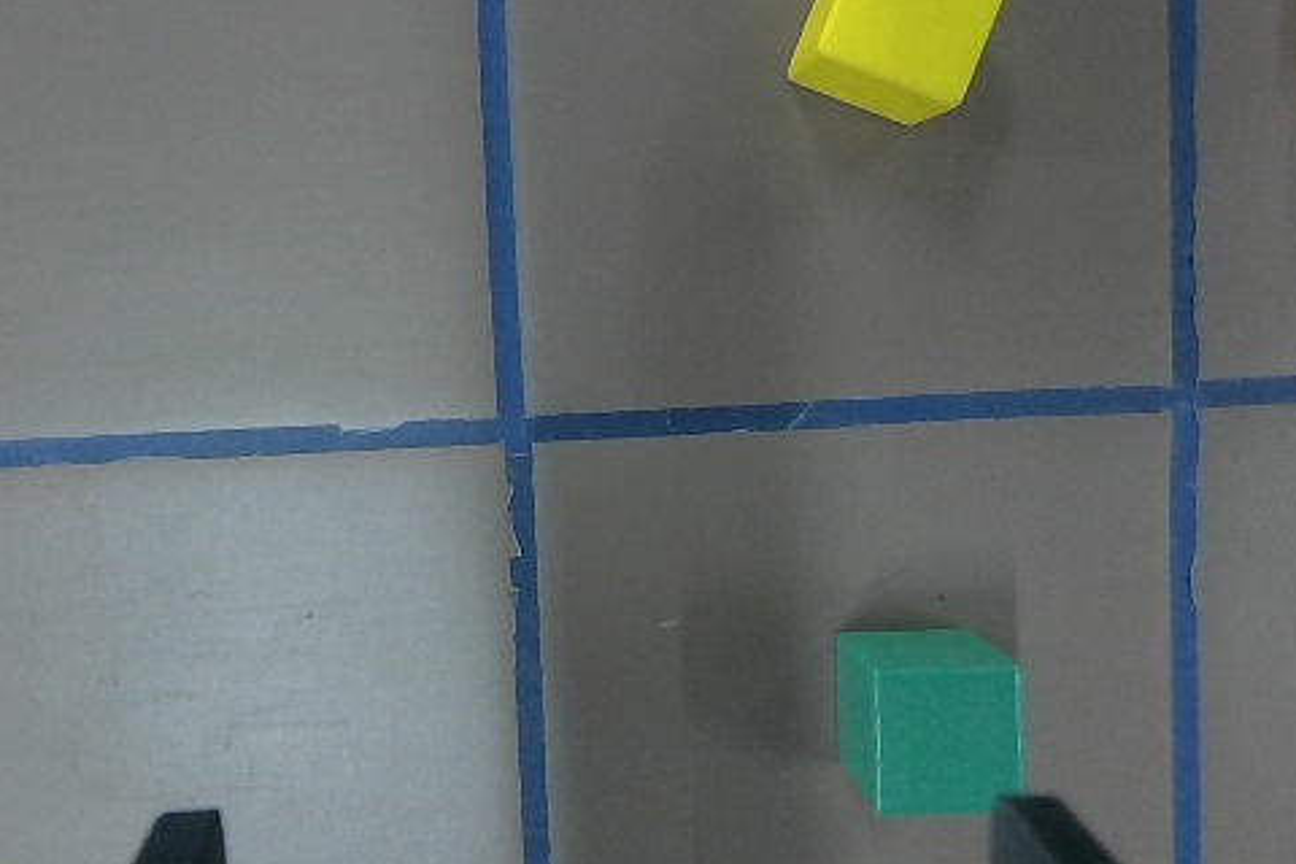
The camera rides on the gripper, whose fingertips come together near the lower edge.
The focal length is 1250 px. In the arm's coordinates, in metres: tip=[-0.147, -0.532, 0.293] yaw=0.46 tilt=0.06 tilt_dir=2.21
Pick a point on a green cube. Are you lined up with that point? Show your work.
Green cube: pixel (930, 700)
Spot straight below the gripper: (544, 498)
Gap right in the picture ~ 0.124 m
Gap up in the picture ~ -0.060 m
Picture right, in the arm's axes = (cos(yaw), sin(yaw)) = (cos(0.46), sin(0.46)) = (0.896, 0.444)
Picture up, in the arm's axes = (-sin(yaw), cos(yaw)) = (-0.444, 0.896)
Move = gap right * picture right + gap up * picture up = 0.124 * (0.896, 0.444) + (-0.060) * (-0.444, 0.896) = (0.138, 0.001) m
Target = tip + move = (-0.147, -0.532) + (0.138, 0.001) = (-0.009, -0.531) m
Distance to move = sqrt(0.138**2 + 0.001**2) = 0.138 m
Lined up (within 0.02 m)? 0.138 >= 0.02, so no
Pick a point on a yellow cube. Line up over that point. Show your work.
Yellow cube: pixel (905, 12)
Spot straight below the gripper: (544, 498)
Gap right in the picture ~ 0.113 m
Gap up in the picture ~ 0.161 m
Picture right, in the arm's axes = (cos(yaw), sin(yaw)) = (cos(0.46), sin(0.46)) = (0.896, 0.444)
Picture up, in the arm's axes = (-sin(yaw), cos(yaw)) = (-0.444, 0.896)
Move = gap right * picture right + gap up * picture up = 0.113 * (0.896, 0.444) + 0.161 * (-0.444, 0.896) = (0.030, 0.194) m
Target = tip + move = (-0.147, -0.532) + (0.030, 0.194) = (-0.117, -0.338) m
Distance to move = sqrt(0.030**2 + 0.194**2) = 0.196 m
Lined up already (within 0.02 m)? 0.196 >= 0.02, so no
